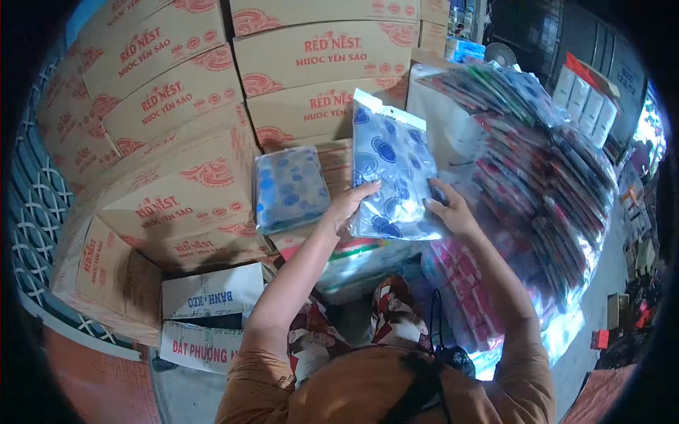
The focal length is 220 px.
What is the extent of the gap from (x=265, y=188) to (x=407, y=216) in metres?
0.405

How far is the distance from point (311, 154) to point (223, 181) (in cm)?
32.6

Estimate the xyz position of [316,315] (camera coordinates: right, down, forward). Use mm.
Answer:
(-82, 330, 621)

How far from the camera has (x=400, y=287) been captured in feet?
2.107

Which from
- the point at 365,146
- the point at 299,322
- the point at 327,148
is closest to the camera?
the point at 365,146

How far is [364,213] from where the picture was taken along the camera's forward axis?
1.188 feet

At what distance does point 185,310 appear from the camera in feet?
1.909

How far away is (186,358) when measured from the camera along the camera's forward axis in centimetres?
45.6

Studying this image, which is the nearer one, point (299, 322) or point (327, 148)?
point (299, 322)

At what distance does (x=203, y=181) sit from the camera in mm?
451

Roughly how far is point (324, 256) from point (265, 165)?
434 mm

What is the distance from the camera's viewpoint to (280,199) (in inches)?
22.53

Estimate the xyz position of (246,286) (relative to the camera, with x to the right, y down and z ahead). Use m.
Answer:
(-0.326, 0.258, 0.651)

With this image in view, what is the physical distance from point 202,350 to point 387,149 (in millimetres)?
802

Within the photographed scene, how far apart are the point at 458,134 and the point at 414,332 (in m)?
0.556

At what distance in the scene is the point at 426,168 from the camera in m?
0.433

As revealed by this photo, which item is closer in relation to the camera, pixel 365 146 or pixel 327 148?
pixel 365 146

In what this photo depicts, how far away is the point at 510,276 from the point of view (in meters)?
0.285

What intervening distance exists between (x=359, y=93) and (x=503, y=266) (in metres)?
0.447

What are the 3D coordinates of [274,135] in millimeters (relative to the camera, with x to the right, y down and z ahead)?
(-255, -282, 755)

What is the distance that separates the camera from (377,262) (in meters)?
0.742

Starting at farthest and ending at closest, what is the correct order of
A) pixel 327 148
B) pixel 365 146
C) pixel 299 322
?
pixel 327 148
pixel 299 322
pixel 365 146
